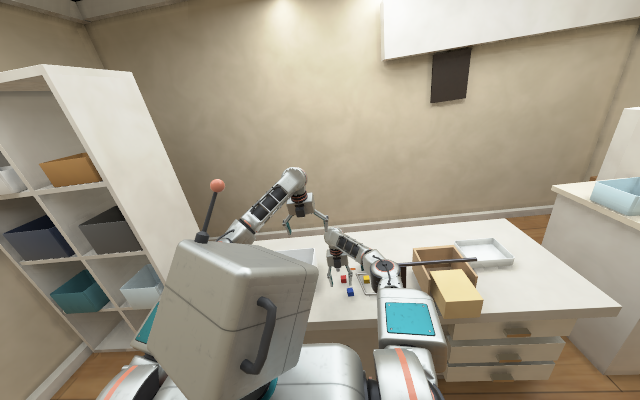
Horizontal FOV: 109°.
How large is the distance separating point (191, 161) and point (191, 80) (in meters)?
0.905

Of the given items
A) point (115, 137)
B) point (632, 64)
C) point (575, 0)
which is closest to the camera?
point (115, 137)

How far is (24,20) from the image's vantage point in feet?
5.963

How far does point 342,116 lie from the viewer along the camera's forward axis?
249.9 cm

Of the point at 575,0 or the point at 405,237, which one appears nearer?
the point at 405,237

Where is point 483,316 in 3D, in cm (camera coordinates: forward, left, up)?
(97.9, -69.5, -49.5)

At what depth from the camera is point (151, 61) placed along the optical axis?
2.366 metres

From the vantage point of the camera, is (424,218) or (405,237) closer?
(405,237)

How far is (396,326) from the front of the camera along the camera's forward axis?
1.756ft

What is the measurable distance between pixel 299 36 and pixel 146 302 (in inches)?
101.44

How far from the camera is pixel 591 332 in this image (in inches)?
54.37

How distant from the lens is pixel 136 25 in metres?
2.238

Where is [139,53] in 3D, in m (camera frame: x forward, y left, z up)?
(2.340, 1.836, 1.490)

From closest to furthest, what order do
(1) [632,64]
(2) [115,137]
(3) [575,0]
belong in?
1. (2) [115,137]
2. (3) [575,0]
3. (1) [632,64]

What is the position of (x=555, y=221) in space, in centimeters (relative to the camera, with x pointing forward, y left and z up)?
(154.1, -157.7, -14.4)

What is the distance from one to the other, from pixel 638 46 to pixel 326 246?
332.2cm

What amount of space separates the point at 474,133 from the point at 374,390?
2.826 meters

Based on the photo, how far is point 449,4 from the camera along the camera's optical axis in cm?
192.5

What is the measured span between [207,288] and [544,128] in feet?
11.268

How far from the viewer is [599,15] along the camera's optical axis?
1.905 m

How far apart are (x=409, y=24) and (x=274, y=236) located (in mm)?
2704

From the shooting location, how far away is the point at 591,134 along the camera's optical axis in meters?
2.447

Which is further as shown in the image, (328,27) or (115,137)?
(328,27)
